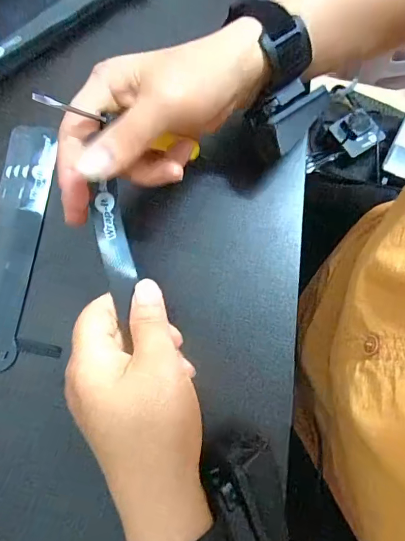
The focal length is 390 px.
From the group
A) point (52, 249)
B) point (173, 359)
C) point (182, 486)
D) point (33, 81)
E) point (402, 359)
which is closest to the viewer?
point (182, 486)

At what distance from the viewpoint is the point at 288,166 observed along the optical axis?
328mm

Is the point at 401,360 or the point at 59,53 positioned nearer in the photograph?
the point at 401,360

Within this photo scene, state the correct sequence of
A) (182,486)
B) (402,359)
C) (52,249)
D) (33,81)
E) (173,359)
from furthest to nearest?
(33,81) > (52,249) > (402,359) > (173,359) > (182,486)

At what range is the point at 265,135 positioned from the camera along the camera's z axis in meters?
0.308

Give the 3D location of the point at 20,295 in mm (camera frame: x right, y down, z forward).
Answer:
(-145, 20, 308)

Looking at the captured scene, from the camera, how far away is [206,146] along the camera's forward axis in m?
0.313

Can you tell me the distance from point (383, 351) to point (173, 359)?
13.3 cm

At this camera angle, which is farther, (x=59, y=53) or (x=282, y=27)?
(x=59, y=53)

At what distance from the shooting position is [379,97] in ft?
2.453

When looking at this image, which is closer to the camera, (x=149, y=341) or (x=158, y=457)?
(x=158, y=457)

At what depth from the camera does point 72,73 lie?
0.371 m

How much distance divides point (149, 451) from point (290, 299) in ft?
0.617

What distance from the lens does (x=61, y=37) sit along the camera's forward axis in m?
0.348

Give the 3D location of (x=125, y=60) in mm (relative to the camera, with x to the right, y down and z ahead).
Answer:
(-46, -123, 225)

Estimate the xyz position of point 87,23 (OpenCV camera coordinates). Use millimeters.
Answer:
(-107, -228, 351)

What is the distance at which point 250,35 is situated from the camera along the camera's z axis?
0.246 meters

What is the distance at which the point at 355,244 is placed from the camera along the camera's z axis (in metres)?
0.378

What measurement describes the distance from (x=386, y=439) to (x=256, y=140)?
0.223 meters

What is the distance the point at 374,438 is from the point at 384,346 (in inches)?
2.17

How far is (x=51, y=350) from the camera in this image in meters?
0.300

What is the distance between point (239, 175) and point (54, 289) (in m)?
0.178

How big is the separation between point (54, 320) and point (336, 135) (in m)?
0.587
